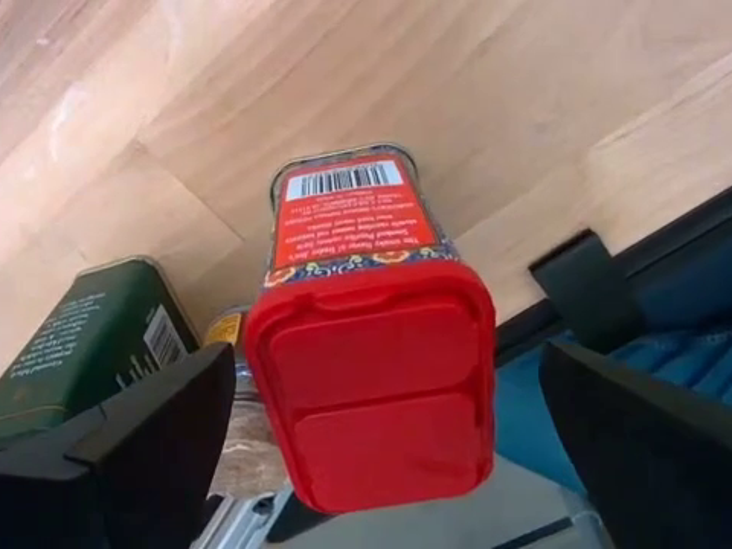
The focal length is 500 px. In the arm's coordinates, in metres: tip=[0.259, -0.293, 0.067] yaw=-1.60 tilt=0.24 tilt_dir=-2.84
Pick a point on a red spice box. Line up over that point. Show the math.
Red spice box: pixel (369, 322)
Spot straight below the gripper: (380, 365)
Error right in the picture ≈ -0.005 m
Error up in the picture ≈ 0.020 m
Picture right, in the arm's axes = (cos(yaw), sin(yaw)) = (cos(-1.60), sin(-1.60)) = (-0.029, -1.000)
Picture up, in the arm's axes = (-sin(yaw), cos(yaw)) = (1.000, -0.029)
Move = error right × picture right + error up × picture up = -0.005 × (-0.029, -1.000) + 0.020 × (1.000, -0.029) = (0.020, 0.004) m
Goal = tip + move = (0.259, -0.293) + (0.020, 0.004) = (0.279, -0.289) m
Distance to move = √(0.020² + 0.004²) = 0.02040 m
Lined up before the move (within 0.02 m)? 0.02040 ≥ 0.02, so no
